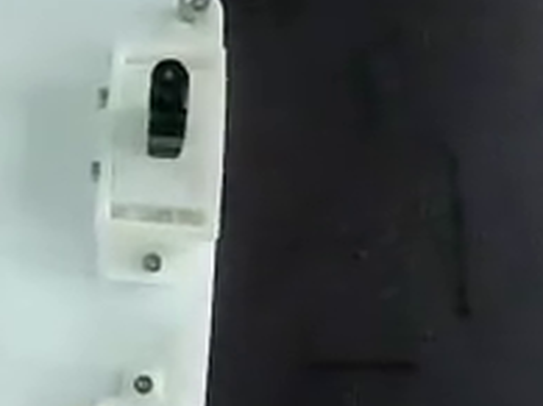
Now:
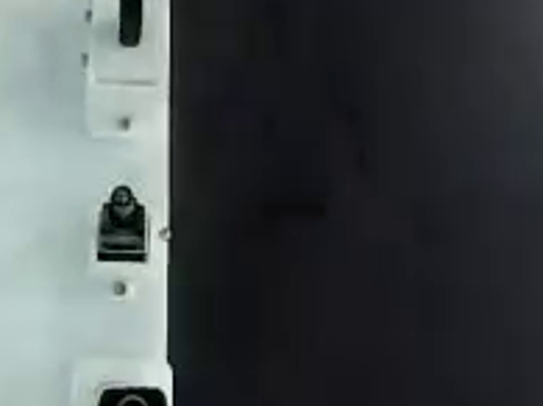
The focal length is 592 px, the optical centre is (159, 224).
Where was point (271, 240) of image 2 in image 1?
out of view
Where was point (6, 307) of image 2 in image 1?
out of view
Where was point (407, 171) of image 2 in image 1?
[515, 308]
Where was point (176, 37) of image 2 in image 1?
[230, 114]
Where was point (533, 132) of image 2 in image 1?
out of view
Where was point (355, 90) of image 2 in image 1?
[461, 196]
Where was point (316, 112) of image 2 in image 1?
[411, 230]
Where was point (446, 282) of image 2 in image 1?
out of view
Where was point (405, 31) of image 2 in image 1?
[523, 108]
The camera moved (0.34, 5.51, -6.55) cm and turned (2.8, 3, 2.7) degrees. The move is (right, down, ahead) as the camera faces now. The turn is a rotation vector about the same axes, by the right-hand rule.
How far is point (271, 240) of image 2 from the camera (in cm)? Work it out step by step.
Same point in image 1: out of view, so can't triangulate
Estimated depth ≈ 22.6 cm
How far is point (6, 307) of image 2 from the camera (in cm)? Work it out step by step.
Same point in image 1: out of view, so can't triangulate
Estimated depth ≈ 20.1 cm
